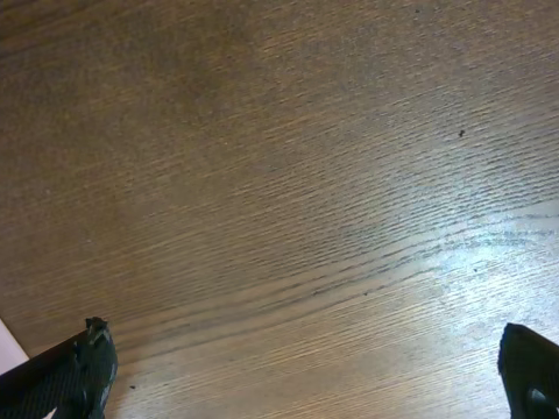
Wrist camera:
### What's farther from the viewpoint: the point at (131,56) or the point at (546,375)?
The point at (131,56)

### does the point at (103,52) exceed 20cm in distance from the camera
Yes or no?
No

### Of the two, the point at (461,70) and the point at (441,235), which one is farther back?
The point at (441,235)

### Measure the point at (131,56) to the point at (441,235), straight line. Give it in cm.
Roughly 17.3cm

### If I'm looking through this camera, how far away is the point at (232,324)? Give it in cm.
Roughly 21.5cm

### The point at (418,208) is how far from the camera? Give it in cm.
Roughly 19.2cm

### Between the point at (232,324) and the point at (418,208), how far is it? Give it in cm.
Roughly 12.0cm

